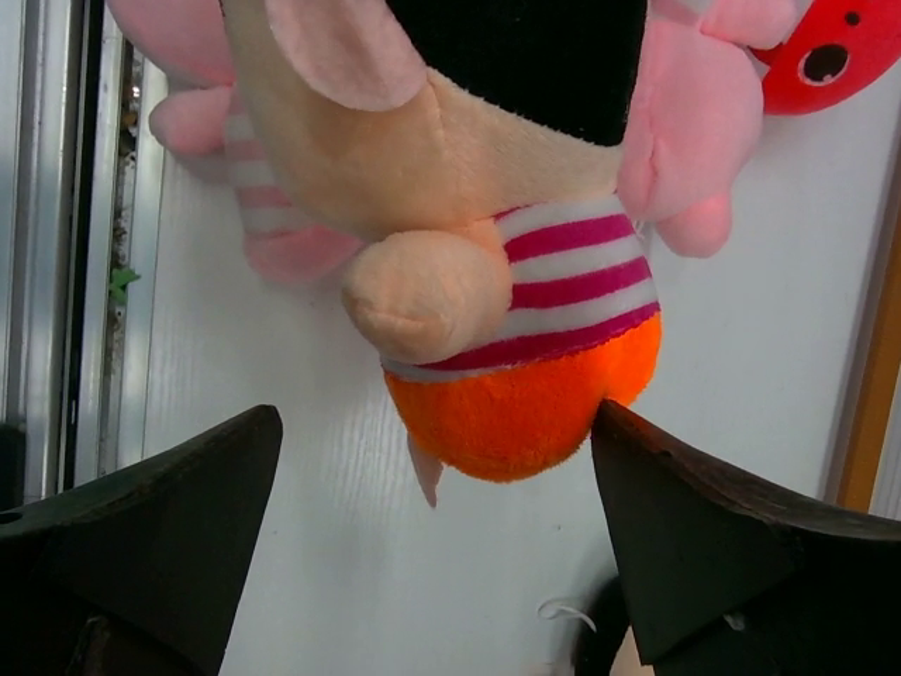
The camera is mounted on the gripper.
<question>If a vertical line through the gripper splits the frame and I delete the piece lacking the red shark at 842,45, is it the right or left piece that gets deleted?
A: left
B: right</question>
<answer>A</answer>
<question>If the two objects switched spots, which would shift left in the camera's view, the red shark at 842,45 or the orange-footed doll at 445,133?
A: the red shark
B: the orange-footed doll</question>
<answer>A</answer>
